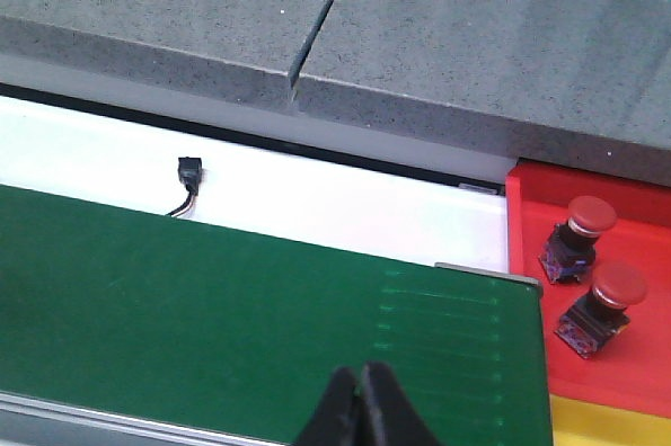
Q1. If the gripper moved a little to the left in this view, would it get closer to the red button at <590, 213>?
(A) yes
(B) no
A1. (B)

Q2. From the camera's view, to sweep the red button at <590, 213> away from the gripper, do you sweep to the right?
(A) no
(B) yes
A2. (B)

